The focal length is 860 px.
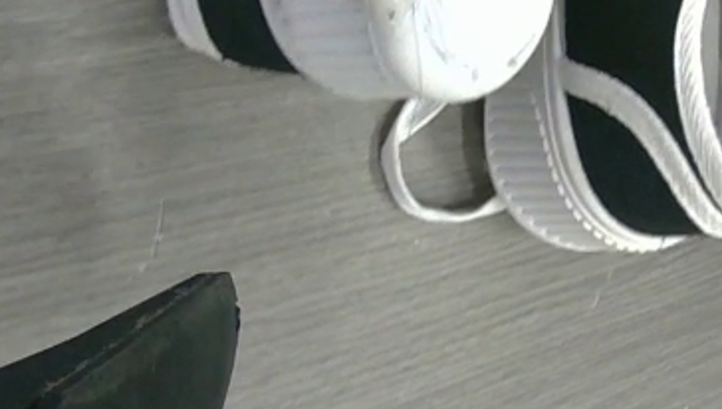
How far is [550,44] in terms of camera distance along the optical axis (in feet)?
0.730

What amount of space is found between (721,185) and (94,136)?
15.8 cm

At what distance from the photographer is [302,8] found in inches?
6.87

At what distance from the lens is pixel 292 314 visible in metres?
0.257

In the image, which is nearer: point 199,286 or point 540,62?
point 199,286

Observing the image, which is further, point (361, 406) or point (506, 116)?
point (361, 406)

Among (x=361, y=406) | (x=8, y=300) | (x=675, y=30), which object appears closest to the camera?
(x=675, y=30)

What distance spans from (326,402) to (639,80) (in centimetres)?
13.5

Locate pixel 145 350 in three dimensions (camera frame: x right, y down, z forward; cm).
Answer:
(-2.7, 1.9, 11.7)

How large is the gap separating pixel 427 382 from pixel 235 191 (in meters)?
0.091

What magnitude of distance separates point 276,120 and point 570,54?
83 mm

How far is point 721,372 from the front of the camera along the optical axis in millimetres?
340

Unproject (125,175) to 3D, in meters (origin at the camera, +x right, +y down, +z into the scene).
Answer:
(-0.059, -0.008, 0.232)

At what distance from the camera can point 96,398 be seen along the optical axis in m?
0.104

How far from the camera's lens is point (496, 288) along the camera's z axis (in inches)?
11.23

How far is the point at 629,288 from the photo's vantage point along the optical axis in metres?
0.311

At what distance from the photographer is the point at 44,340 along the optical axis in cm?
23.1

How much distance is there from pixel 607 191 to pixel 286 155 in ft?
0.297

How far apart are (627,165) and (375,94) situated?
2.98 inches

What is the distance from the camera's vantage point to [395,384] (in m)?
0.276

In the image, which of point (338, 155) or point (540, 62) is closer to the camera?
point (540, 62)

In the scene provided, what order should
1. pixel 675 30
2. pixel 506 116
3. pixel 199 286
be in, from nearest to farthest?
pixel 199 286 → pixel 675 30 → pixel 506 116

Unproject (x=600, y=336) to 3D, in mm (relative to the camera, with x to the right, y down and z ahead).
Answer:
(88, 49, 308)
